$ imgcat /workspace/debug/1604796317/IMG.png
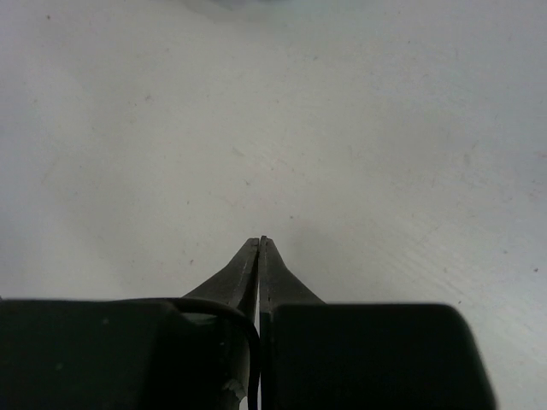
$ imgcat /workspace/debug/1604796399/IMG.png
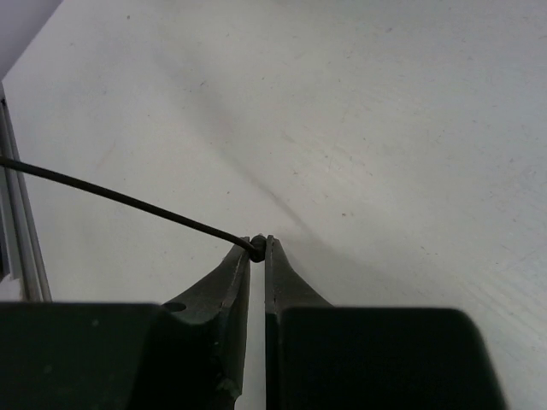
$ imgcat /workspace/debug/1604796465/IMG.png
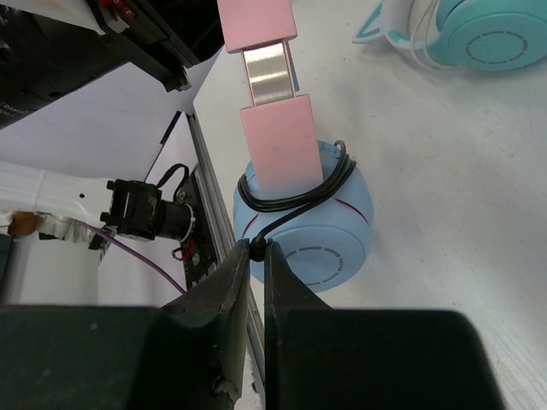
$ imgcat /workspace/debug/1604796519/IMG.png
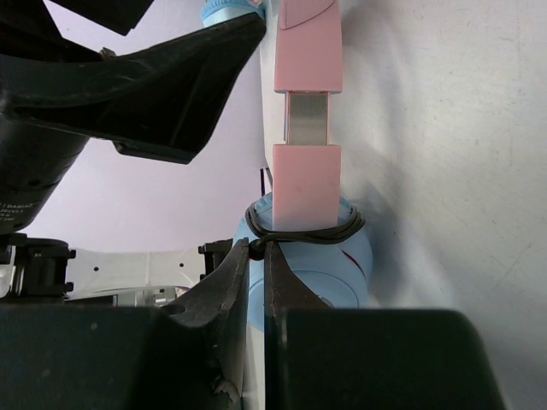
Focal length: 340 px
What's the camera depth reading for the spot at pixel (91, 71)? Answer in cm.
Approx. 13.7 cm.
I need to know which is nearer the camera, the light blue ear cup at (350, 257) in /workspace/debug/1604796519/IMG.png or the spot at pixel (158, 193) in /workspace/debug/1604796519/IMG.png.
The light blue ear cup at (350, 257) in /workspace/debug/1604796519/IMG.png.
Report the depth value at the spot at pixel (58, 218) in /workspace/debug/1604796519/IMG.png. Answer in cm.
Approx. 82.3 cm.
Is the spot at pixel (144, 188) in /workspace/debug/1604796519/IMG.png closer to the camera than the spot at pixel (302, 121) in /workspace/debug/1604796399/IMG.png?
No.
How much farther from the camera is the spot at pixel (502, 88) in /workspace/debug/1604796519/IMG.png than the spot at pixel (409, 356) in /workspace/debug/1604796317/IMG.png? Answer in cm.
6.3 cm.
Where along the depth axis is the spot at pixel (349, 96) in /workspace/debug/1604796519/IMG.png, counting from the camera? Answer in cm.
Approx. 21.2 cm.
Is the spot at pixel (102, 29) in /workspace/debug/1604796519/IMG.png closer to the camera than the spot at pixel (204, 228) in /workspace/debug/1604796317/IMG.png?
No.
